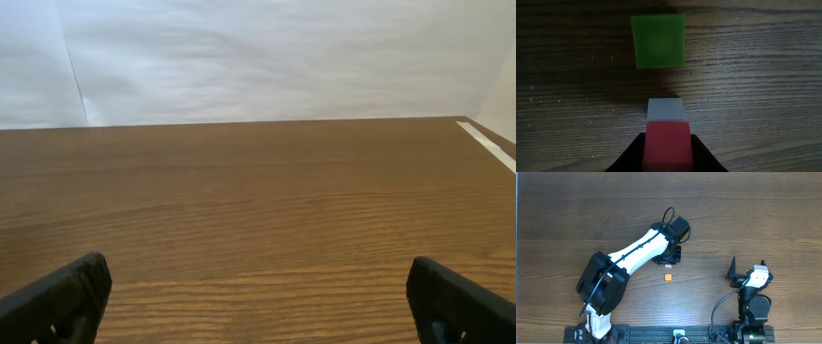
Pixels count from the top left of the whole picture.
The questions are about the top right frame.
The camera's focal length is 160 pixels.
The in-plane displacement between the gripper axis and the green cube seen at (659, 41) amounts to 4 mm left and 61 mm up.
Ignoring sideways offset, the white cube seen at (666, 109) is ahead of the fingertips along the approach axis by 20 mm.
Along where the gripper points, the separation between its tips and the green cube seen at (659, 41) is 8 mm.
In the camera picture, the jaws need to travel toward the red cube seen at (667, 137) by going up.
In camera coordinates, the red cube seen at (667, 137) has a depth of 84 mm.
